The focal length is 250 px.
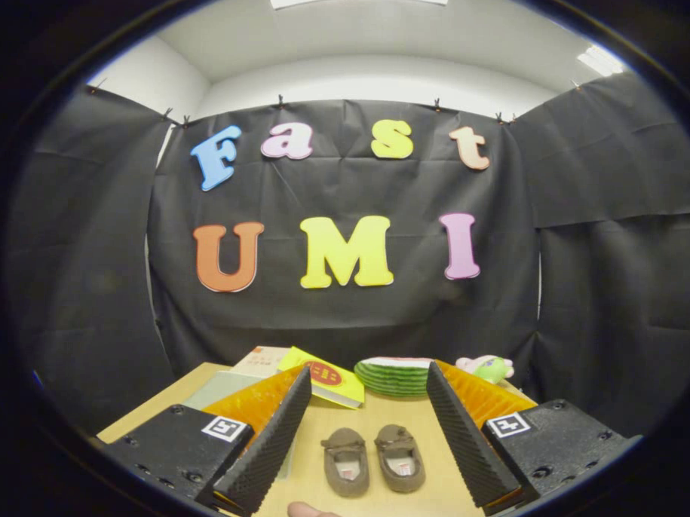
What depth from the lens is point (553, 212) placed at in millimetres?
799

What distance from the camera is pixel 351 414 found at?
0.55m

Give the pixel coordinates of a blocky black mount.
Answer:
[176, 452]

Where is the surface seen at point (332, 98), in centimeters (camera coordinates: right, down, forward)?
(-9.2, -100.1, 107.3)

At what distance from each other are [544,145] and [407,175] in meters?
0.74

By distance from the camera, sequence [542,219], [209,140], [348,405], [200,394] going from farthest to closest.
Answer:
[209,140], [542,219], [348,405], [200,394]

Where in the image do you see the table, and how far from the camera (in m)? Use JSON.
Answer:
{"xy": [395, 414], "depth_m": 0.537}

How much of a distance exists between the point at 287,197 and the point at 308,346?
71.1cm

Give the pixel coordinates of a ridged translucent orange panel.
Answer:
[251, 404]

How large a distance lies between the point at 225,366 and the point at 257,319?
0.989 ft

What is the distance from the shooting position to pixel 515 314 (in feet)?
2.98

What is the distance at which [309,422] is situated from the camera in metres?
0.51

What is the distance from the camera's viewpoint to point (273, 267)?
972mm

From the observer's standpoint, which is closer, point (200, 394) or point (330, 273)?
point (200, 394)

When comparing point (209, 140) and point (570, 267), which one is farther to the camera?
point (209, 140)

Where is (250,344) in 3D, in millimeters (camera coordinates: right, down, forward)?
(-401, 404, 922)

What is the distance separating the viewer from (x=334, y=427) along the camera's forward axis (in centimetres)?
48.6

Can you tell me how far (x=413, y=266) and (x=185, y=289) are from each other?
100.6 cm

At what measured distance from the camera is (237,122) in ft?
3.47

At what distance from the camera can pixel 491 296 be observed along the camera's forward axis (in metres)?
0.94
